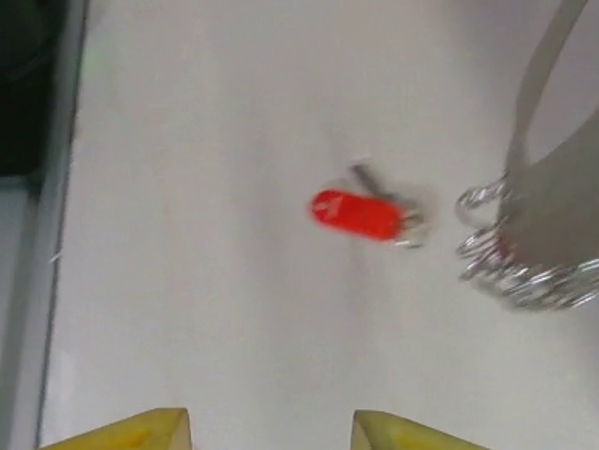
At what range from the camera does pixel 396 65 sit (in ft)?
1.25

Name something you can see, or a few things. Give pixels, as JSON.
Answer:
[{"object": "keyring", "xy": [359, 214]}]

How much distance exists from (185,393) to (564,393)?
164 millimetres

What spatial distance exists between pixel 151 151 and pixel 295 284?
11.5 cm

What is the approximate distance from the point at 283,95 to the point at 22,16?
0.15 meters

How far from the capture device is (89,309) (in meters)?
0.28

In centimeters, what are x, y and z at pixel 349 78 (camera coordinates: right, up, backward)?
(3.0, 8.9, -37.4)

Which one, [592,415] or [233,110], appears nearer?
[592,415]

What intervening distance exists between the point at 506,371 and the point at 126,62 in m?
0.28

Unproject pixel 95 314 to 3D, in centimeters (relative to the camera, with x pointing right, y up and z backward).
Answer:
(-9.6, -4.2, -28.2)

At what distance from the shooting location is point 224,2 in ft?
1.35

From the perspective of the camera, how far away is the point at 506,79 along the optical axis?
37.8 centimetres

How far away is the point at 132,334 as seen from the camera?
277mm

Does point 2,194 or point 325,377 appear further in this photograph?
point 2,194

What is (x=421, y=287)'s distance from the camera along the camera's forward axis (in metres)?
0.30

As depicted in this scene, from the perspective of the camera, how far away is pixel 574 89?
0.38 m

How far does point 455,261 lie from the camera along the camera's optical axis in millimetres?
305

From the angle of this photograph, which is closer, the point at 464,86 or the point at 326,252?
the point at 326,252
